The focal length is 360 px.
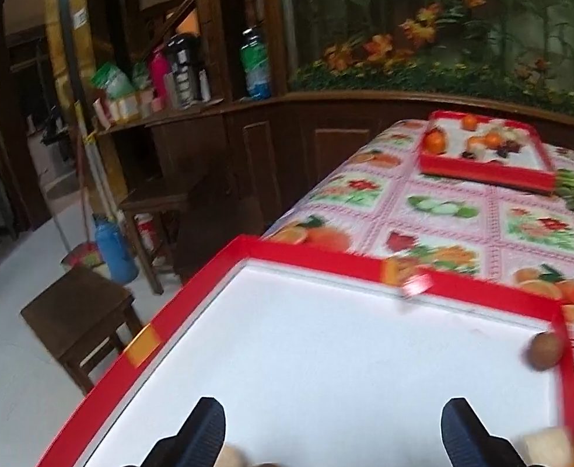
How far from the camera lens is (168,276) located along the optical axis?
164.8 centimetres

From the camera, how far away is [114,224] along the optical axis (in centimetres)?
160.6

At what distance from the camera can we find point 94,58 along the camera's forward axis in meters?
1.523

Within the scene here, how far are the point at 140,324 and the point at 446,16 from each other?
1.381m

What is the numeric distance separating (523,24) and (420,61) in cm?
43.6

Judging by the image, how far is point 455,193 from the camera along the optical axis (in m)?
0.407

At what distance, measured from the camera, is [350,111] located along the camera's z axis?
1.307 meters

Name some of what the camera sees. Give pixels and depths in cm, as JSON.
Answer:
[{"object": "worktop", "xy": [454, 238], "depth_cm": 32.1}]

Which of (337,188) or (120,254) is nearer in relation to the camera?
(337,188)

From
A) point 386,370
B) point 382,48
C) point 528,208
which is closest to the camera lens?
point 386,370

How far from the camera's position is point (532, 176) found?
0.386 metres

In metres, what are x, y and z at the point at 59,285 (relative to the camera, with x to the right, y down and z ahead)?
(-0.655, 0.110, 0.878)

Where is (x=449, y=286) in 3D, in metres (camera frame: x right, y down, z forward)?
(0.109, 0.033, 0.224)

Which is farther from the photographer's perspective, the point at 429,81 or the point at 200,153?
the point at 200,153

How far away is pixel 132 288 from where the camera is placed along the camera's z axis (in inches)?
64.21

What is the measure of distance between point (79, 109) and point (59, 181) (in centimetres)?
255.6

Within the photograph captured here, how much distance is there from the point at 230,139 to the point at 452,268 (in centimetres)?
125.2

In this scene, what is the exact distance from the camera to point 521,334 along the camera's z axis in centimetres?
19.5
